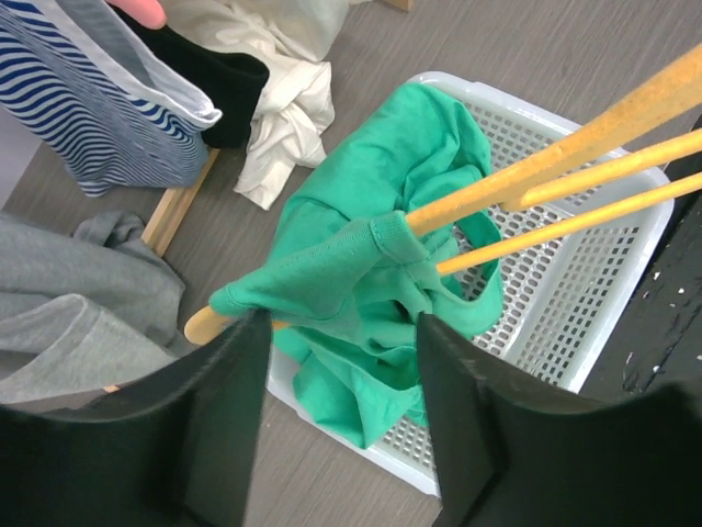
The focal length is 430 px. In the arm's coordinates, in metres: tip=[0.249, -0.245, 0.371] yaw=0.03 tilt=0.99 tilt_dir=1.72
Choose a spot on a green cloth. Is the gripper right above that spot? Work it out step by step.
Green cloth: at (347, 275)
Spot straight below the gripper: (342, 318)
Error right in the picture ~ 0.006 m
Error up in the picture ~ 0.013 m
Picture right, in the arm's axes = (cos(yaw), sin(yaw)) = (cos(0.03), sin(0.03)) = (1.000, 0.030)
Picture up, in the arm's axes = (-sin(yaw), cos(yaw)) = (-0.030, 1.000)
Move = error right * picture right + error up * picture up = 0.006 * (1.000, 0.030) + 0.013 * (-0.030, 1.000) = (0.006, 0.013) m
Target = tip + move = (0.249, -0.245) + (0.006, 0.013) = (0.255, -0.232) m
Length of the move = sqrt(0.006**2 + 0.013**2) = 0.014 m
Lined up (within 0.02 m)? 0.014 < 0.02, so yes
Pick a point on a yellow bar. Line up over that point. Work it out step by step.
Yellow bar: at (671, 191)
Spot straight below the gripper: (342, 318)
Error right in the picture ~ 0.128 m
Error up in the picture ~ 0.049 m
Picture right, in the arm's axes = (cos(yaw), sin(yaw)) = (cos(0.03), sin(0.03)) = (1.000, 0.030)
Picture up, in the arm's axes = (-sin(yaw), cos(yaw)) = (-0.030, 1.000)
Move = error right * picture right + error up * picture up = 0.128 * (1.000, 0.030) + 0.049 * (-0.030, 1.000) = (0.127, 0.053) m
Target = tip + move = (0.249, -0.245) + (0.127, 0.053) = (0.376, -0.192) m
Length of the move = sqrt(0.127**2 + 0.053**2) = 0.138 m
Already lined up (within 0.02 m)? 0.138 >= 0.02, so no
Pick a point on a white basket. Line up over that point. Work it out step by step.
White basket: at (568, 286)
Spot straight below the gripper: (342, 318)
Error right in the picture ~ 0.173 m
Error up in the picture ~ 0.026 m
Picture right, in the arm's axes = (cos(yaw), sin(yaw)) = (cos(0.03), sin(0.03)) = (1.000, 0.030)
Picture up, in the arm's axes = (-sin(yaw), cos(yaw)) = (-0.030, 1.000)
Move = error right * picture right + error up * picture up = 0.173 * (1.000, 0.030) + 0.026 * (-0.030, 1.000) = (0.172, 0.031) m
Target = tip + move = (0.249, -0.245) + (0.172, 0.031) = (0.421, -0.214) m
Length of the move = sqrt(0.172**2 + 0.031**2) = 0.175 m
Already lined up (within 0.02 m)? 0.175 >= 0.02, so no
